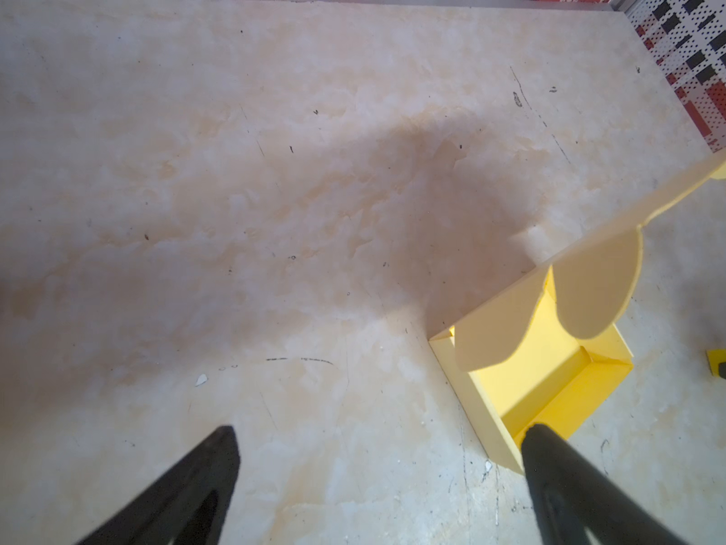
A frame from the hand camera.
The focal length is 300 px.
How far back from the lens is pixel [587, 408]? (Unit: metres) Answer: That's 0.249 metres.
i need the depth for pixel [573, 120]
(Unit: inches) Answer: Its depth is about 15.7 inches.
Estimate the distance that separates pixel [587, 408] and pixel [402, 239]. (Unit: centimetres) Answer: I'd say 20.7 centimetres.
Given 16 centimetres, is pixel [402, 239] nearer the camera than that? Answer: No
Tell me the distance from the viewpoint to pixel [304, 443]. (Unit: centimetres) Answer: 21.5 centimetres, roughly.
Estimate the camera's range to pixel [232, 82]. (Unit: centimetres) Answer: Approximately 28.1 centimetres.
